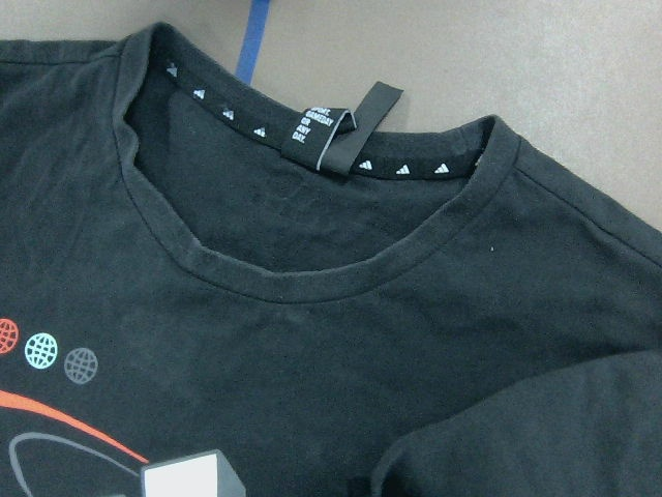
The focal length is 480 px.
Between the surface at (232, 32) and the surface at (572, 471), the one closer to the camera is the surface at (572, 471).
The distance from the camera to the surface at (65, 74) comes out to twenty-six centimetres.
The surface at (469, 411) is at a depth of twenty-one centimetres.
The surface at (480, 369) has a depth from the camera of twenty-two centimetres.
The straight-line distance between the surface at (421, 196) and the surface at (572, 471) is fourteen centimetres.
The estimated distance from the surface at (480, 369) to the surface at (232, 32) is twenty-two centimetres.
